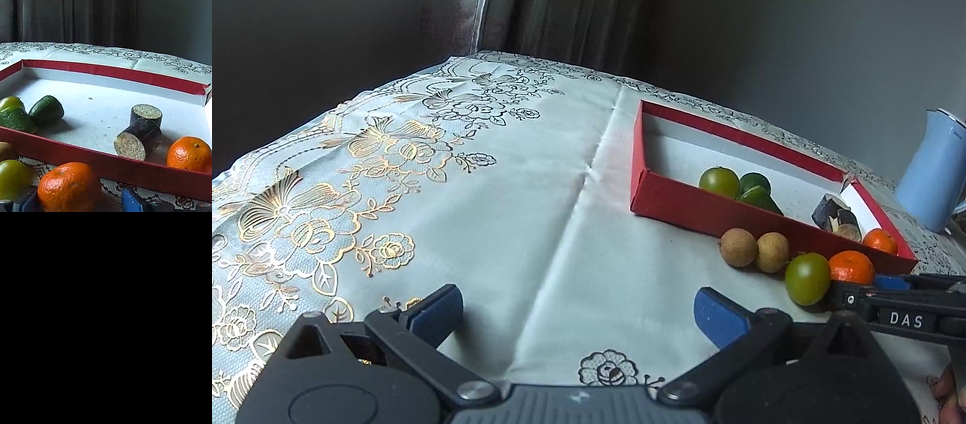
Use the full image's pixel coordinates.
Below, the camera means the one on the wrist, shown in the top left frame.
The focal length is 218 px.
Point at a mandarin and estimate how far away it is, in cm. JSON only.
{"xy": [69, 190], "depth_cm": 11.7}
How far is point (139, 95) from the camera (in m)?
0.305
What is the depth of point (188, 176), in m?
0.146
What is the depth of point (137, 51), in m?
0.524
